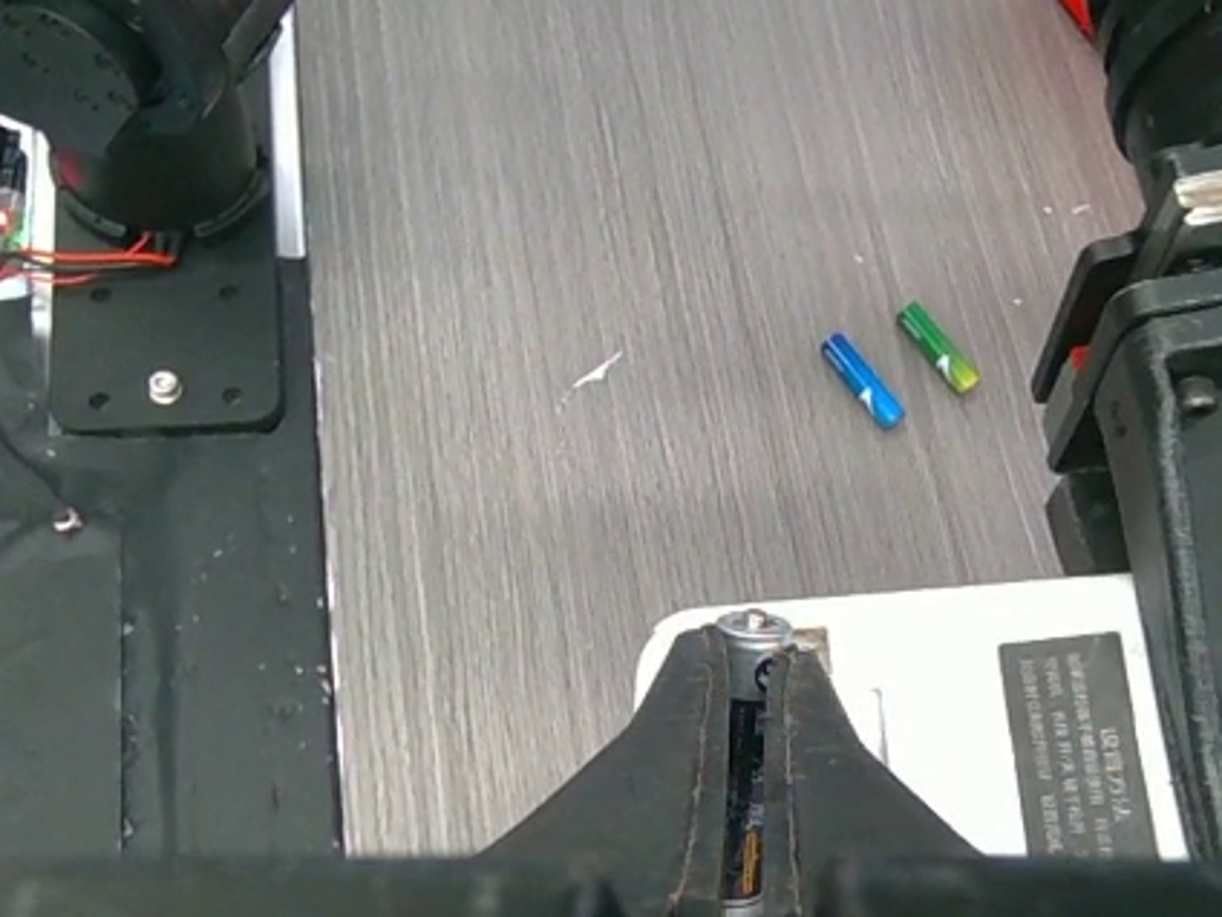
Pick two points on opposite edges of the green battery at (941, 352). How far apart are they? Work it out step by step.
Actual span: about 4.2 cm
Edges: (904, 309), (972, 387)
Apparent span = sqrt((972 - 904)^2 + (387 - 309)^2) = 103 px
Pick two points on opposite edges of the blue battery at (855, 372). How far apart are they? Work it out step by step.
Actual span: about 4.3 cm
Edges: (827, 339), (897, 423)
Apparent span = sqrt((897 - 827)^2 + (423 - 339)^2) = 109 px
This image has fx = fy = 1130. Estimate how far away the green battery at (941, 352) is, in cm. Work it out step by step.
Distance = focal length * actual span / apparent span = 1130 * 4.2 / 103 = 46.1 cm
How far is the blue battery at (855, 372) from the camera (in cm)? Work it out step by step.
Distance = focal length * actual span / apparent span = 1130 * 4.3 / 109 = 44.6 cm
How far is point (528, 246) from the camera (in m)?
0.435
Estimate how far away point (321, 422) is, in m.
0.389
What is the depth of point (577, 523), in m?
0.400
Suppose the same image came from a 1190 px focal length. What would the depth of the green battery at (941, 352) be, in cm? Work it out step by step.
Distance = focal length * actual span / apparent span = 1190 * 4.2 / 103 = 48.5 cm
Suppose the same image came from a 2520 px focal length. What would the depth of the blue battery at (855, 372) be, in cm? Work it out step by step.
Distance = focal length * actual span / apparent span = 2520 * 4.3 / 109 = 99.4 cm
